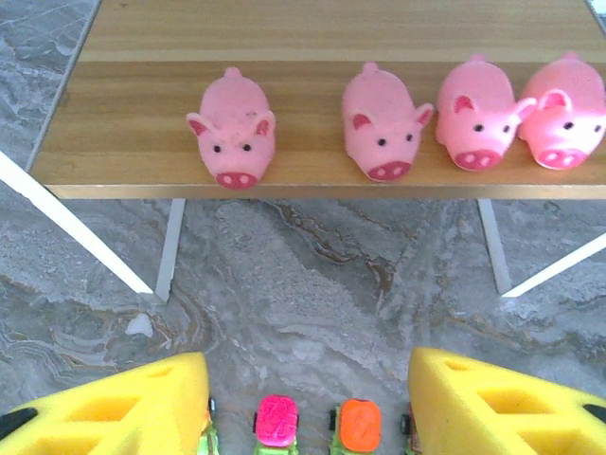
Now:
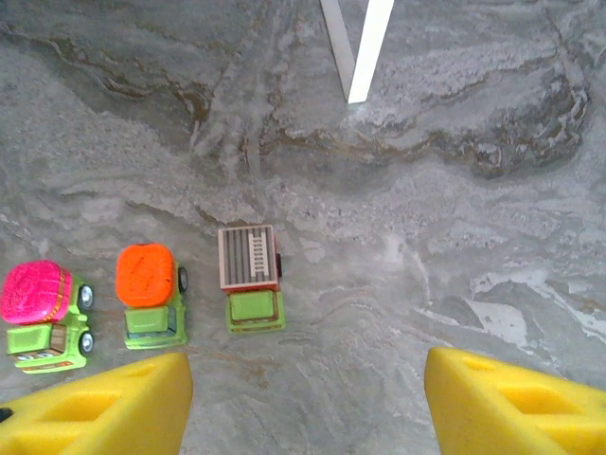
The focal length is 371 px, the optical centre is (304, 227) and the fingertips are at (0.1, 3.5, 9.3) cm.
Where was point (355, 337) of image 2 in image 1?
out of view
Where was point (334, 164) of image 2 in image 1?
[488, 346]
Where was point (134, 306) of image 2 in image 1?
[352, 450]
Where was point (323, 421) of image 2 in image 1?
out of view
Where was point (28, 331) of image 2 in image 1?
[275, 453]
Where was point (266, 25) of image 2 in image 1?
[436, 218]
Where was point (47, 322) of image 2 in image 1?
[287, 448]
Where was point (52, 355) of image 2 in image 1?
out of view
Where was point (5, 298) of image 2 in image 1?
[262, 423]
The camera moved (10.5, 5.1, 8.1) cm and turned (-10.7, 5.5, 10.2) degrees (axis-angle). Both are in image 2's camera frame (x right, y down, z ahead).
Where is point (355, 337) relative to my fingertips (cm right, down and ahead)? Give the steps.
Match in image 1: out of view, so can't triangulate
Depth ≈ 19.7 cm
Right of the camera = (x − centre x) × depth / focal length = (355 − 304) × 19.7 / 371 = 2.7 cm
Down from the camera = (y − centre y) × depth / focal length = (337 − 227) × 19.7 / 371 = 5.8 cm
From the fingertips = (right, down, depth) − fingertips = (2.7, 5.8, 19.7) − (0.1, 3.5, 9.3) = (2.6, 2.3, 10.4) cm
Between the fingers? no
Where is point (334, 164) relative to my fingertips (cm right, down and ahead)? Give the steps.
Match in image 1: (488, 346)
Lens distortion: small
Without the rotation = (488, 346) rotated by (10.7, -5.5, -10.2) degrees = (451, 242)
Disparity in x = 451 − 334 = 117 px
Pixels from centre = 451 − 304 = 147 px
Depth = (focal length × move right − pixels from centre × move ahead) / disparity = (371 × 10.5 − 147 × 8.1) / 117 = (3895.5 − 1190.7) / 117 = 2704.8 / 117 = 23.1 cm
Right of the camera = (x − centre x) × depth / focal length = (334 − 304) × 23.1 / 371 = 1.9 cm
Down from the camera = (y − centre y) × depth / focal length = (164 − 227) × 23.1 / 371 = -3.9 cm
From the fingertips = (right, down, depth) − fingertips = (1.9, -3.9, 23.1) − (0.1, 3.5, 9.3) = (1.8, -7.4, 13.8) cm
Between the fingers? no
